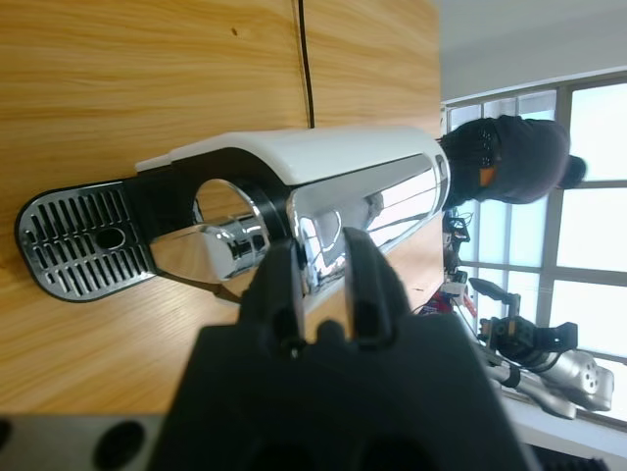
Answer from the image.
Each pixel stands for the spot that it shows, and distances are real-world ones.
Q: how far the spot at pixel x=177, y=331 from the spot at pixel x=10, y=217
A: Around 16.6 cm.
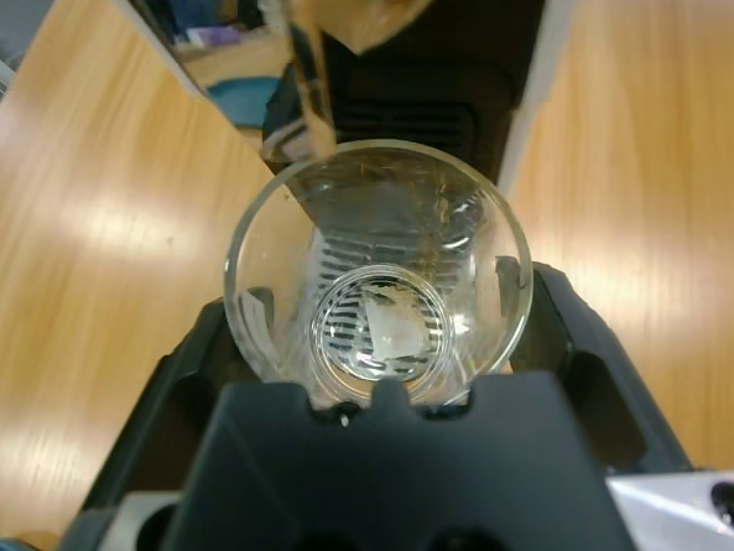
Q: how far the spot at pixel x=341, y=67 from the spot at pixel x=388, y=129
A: Around 2.6 cm.
